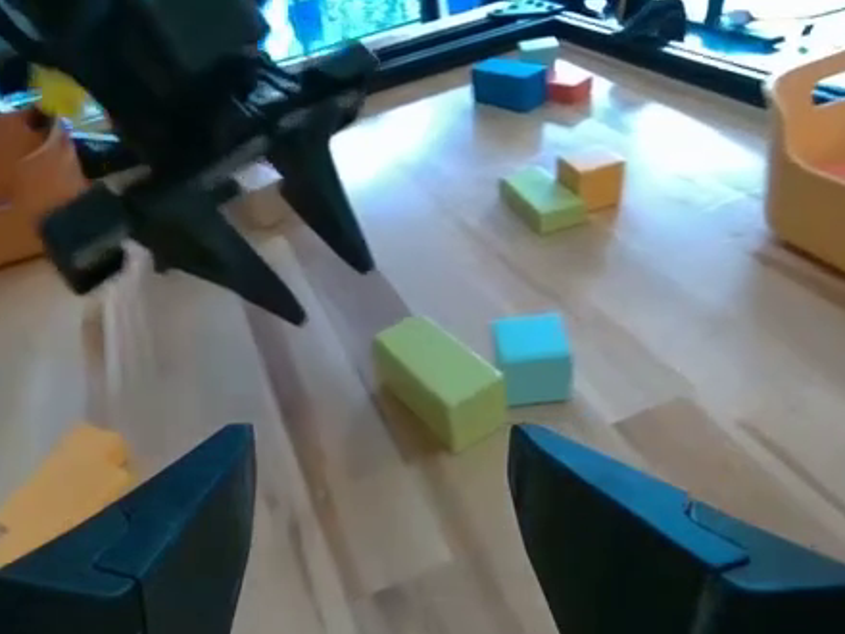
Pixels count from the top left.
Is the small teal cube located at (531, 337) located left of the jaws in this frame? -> no
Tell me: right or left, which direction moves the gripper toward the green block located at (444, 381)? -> right
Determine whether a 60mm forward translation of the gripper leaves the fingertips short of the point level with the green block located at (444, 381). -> yes
